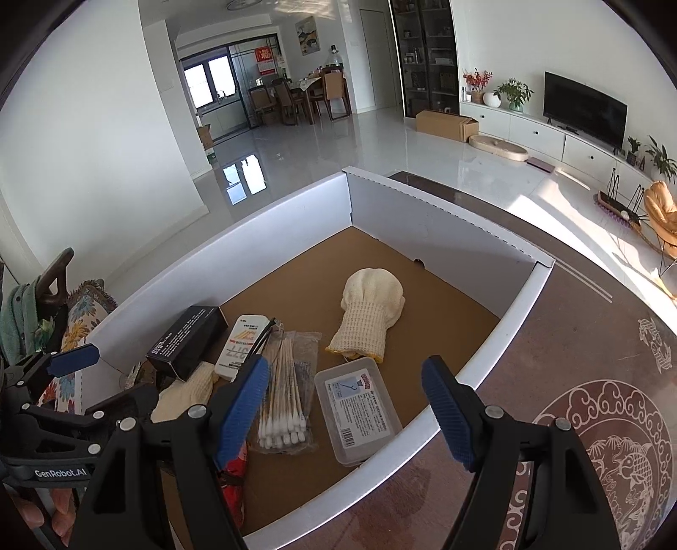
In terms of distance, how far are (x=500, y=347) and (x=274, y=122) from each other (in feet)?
18.441

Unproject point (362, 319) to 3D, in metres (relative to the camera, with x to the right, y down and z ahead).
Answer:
(0.019, 0.028, 0.249)

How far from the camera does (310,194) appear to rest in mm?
339

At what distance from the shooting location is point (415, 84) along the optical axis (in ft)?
7.868

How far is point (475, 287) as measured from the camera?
0.272 metres

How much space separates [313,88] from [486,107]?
8.808 feet

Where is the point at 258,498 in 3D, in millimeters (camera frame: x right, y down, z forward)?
(-77, 189, 171)

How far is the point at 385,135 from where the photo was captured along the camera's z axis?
2.602 m

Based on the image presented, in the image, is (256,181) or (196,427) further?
(256,181)

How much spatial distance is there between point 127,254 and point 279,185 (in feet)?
4.624

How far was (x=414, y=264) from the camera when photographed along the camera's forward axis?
1.107ft

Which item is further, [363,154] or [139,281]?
[363,154]

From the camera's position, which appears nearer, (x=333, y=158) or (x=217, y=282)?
(x=217, y=282)

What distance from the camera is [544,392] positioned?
19.2 cm

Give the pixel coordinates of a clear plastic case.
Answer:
(358,408)

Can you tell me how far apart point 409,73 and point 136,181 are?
10.482 feet

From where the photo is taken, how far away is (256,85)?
3.834 metres

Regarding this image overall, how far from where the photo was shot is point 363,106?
3652 mm
